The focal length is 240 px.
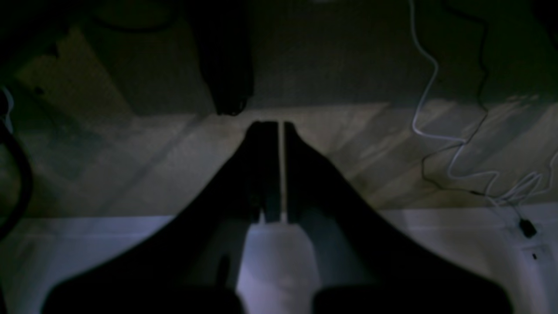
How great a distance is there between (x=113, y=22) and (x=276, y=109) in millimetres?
413

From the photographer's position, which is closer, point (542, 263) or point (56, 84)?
point (56, 84)

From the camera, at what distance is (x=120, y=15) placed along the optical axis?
0.49m

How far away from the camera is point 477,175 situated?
0.93 metres

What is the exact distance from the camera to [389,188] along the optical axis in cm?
98.1

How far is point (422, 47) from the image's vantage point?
0.55m

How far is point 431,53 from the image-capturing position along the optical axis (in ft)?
1.85

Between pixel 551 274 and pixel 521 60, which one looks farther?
pixel 551 274

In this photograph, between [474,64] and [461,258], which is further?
[461,258]

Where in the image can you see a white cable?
(423, 97)

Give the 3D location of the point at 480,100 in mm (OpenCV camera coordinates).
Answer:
(567, -160, 668)

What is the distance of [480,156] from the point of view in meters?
0.85

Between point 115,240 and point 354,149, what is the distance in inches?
47.06

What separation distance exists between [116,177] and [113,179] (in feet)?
0.09

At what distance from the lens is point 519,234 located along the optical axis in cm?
110.2

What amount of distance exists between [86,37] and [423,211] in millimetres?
1378

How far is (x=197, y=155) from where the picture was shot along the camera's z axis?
81.2 cm

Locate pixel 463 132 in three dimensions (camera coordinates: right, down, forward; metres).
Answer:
(0.588, -0.078, 0.759)
